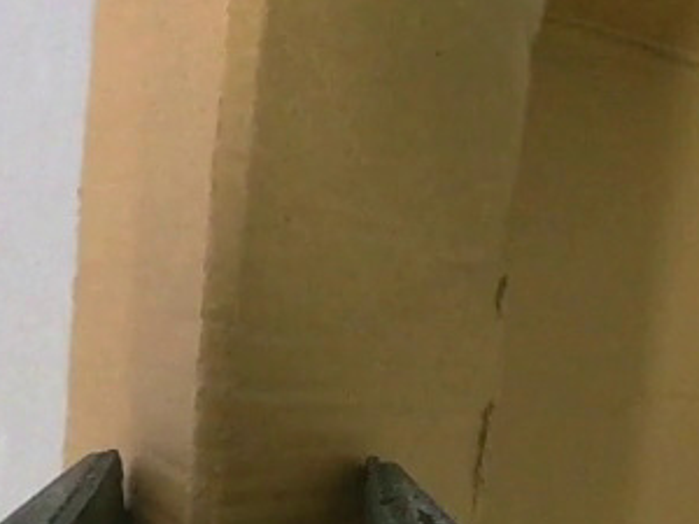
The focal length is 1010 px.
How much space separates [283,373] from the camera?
0.427 feet

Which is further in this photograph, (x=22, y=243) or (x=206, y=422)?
(x=22, y=243)

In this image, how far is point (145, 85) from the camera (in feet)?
0.489

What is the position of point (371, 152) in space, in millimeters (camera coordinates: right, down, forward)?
(3, -15, 139)

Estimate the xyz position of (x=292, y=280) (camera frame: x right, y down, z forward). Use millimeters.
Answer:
(-8, 3, 131)

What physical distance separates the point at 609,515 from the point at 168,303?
0.470 ft

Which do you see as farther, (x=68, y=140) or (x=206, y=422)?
(x=68, y=140)

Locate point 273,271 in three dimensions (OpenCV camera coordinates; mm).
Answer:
(-10, 1, 129)

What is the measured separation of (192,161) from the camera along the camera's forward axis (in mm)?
132

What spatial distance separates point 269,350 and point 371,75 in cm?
4.0

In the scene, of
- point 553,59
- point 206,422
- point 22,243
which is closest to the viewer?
point 206,422

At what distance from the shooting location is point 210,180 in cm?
12.6

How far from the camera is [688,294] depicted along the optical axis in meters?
0.248

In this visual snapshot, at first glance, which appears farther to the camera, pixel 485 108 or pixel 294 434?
pixel 485 108

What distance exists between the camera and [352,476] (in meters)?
0.139

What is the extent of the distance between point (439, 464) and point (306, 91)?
59mm

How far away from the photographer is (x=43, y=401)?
447 mm

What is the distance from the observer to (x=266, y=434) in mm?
129

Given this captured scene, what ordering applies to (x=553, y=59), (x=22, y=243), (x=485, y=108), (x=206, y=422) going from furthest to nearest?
(x=22, y=243) → (x=553, y=59) → (x=485, y=108) → (x=206, y=422)

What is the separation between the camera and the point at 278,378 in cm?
13.0

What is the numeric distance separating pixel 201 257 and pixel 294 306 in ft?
0.046

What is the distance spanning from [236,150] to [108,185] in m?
0.042

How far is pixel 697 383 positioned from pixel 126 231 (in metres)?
0.159
